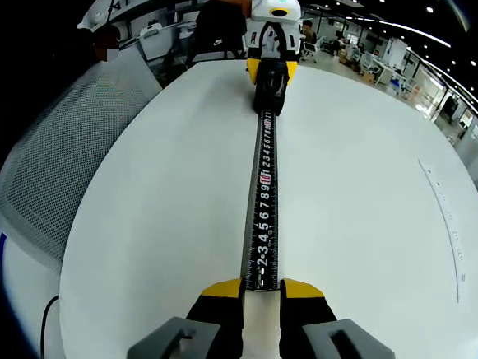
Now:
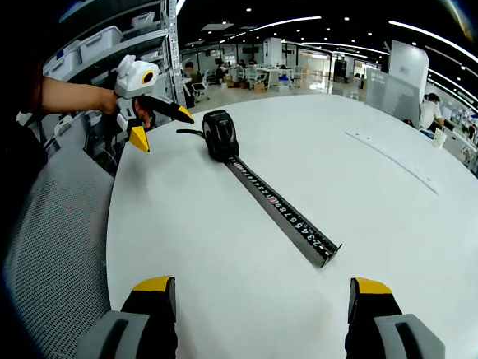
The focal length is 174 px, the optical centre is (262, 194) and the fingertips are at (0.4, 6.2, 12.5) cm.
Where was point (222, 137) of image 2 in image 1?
[266, 87]
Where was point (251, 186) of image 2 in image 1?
[259, 149]
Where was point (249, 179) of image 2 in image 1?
[263, 142]
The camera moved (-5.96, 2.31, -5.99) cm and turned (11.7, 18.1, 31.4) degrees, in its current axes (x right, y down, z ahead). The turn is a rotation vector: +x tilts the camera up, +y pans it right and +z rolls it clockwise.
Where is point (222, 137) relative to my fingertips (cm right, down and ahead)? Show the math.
Match in image 1: (266, 87)
Lens distortion: significant, but it mostly cancels in the depth
Corrected for the turn = (266, 87) rotated by (-11.7, -18.1, -31.4) degrees = (166, 150)
Shift in x = 166 - 222 = -56 px
Pixels from centre = 166 - 262 = -96 px
Depth = (focal length * move right - pixels from centre * move ahead) / shift = (174 * (-5.96) - (-96) * (-5.99)) / (-56) = (-1037.04 - 575.04) / (-56) = -1612.08 / (-56) = 28.8 cm
Right of the camera: about -7.0 cm
Down from the camera: about -9.9 cm
From the fingertips = (right, down, depth) - fingertips = (-7.0, -9.9, 28.8) - (0.4, 6.2, 12.5) = (-7.4, -16.1, 16.3) cm
Between the fingers? no
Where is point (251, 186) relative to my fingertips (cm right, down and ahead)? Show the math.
Match in image 1: (259, 149)
Lens distortion: small
Corrected for the turn = (259, 149) rotated by (-11.7, -18.1, -31.4) degrees = (190, 206)
Shift in x = 190 - 251 = -61 px
Pixels from centre = 190 - 262 = -72 px
Depth = (focal length * move right - pixels from centre * move ahead) / shift = (174 * (-5.96) - (-72) * (-5.99)) / (-61) = (-1037.04 - 431.28) / (-61) = -1468.32 / (-61) = 24.1 cm
Right of the camera = (x - centre x) * depth / focal length = (251 - 262) * 24.1 / 174 = -1.5 cm
Down from the camera = (y - centre y) * depth / focal length = (186 - 194) * 24.1 / 174 = -1.1 cm
From the fingertips = (right, down, depth) - fingertips = (-1.5, -1.1, 24.1) - (0.4, 6.2, 12.5) = (-1.9, -7.3, 11.6) cm
Between the fingers? no
